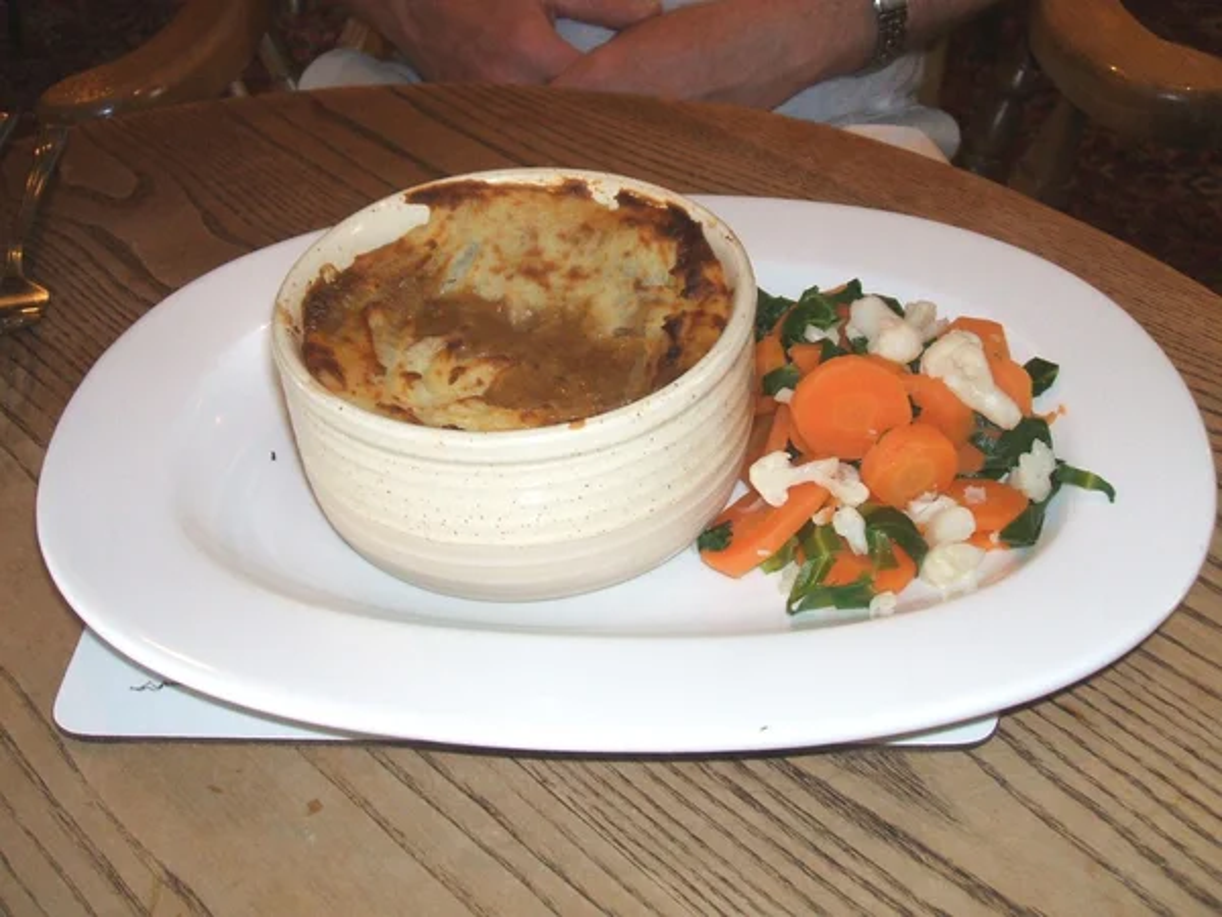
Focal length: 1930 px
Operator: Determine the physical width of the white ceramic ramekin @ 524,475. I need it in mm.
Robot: 116 mm
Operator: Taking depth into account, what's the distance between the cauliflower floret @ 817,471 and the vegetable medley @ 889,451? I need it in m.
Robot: 0.021 m
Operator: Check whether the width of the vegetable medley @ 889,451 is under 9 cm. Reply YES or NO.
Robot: NO
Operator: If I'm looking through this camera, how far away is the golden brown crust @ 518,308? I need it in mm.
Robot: 562 mm
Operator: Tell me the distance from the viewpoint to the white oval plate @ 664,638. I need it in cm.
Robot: 48.6 cm
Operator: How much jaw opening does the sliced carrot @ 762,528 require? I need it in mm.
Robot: 18 mm
